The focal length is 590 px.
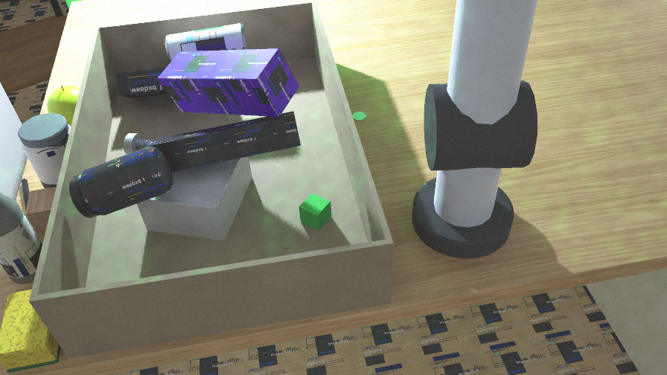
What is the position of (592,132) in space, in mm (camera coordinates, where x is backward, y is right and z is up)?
(-972, 429, 91)

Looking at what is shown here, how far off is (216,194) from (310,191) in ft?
0.511

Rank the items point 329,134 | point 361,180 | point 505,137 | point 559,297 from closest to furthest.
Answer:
point 505,137 → point 361,180 → point 329,134 → point 559,297

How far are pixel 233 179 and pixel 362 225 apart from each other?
0.196 meters

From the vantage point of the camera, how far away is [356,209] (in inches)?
34.02

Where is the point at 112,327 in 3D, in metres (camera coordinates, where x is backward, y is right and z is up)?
(-0.682, -0.258, -0.164)

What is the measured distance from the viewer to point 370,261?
0.680m

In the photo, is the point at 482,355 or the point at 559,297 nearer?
the point at 482,355

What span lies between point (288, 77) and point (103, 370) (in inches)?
17.72

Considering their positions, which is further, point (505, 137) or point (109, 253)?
point (109, 253)

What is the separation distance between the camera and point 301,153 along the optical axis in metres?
0.958

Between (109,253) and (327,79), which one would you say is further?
(327,79)

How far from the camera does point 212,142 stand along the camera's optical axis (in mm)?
798

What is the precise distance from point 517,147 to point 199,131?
1.408ft

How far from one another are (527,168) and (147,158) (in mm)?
567

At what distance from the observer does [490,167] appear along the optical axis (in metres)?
0.715

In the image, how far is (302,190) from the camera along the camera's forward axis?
898 millimetres

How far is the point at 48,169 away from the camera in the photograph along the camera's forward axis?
0.849 meters

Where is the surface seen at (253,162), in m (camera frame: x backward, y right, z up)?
(-0.947, -0.130, 0.040)

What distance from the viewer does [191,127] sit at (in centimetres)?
101.9

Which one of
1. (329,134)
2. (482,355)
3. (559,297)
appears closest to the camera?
(329,134)

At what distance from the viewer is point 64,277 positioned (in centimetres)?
71.4

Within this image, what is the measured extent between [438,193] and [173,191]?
1.193 feet
